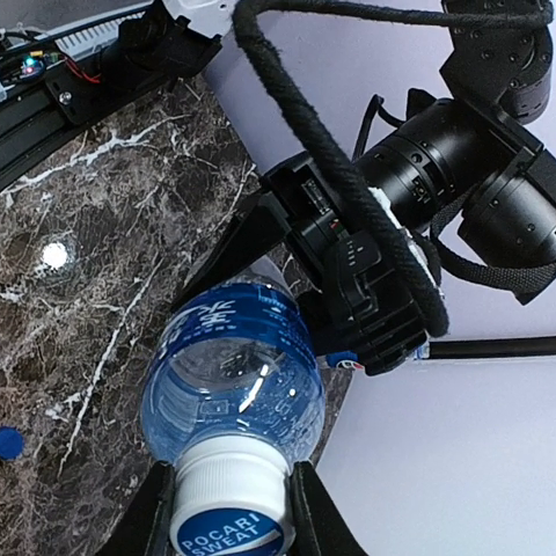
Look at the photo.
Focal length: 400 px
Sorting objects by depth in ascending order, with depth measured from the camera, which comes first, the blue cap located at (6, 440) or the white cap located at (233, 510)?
the white cap

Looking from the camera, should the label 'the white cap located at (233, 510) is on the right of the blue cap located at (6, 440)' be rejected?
no

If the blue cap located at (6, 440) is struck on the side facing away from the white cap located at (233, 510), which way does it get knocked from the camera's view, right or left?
right

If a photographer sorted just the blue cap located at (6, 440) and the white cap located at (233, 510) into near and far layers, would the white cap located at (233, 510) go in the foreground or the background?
the foreground

